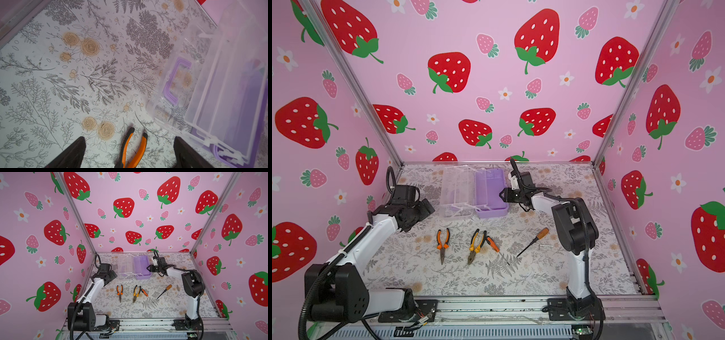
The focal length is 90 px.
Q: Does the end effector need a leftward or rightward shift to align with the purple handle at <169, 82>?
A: right
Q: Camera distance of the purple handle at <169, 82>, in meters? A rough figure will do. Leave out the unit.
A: 0.27
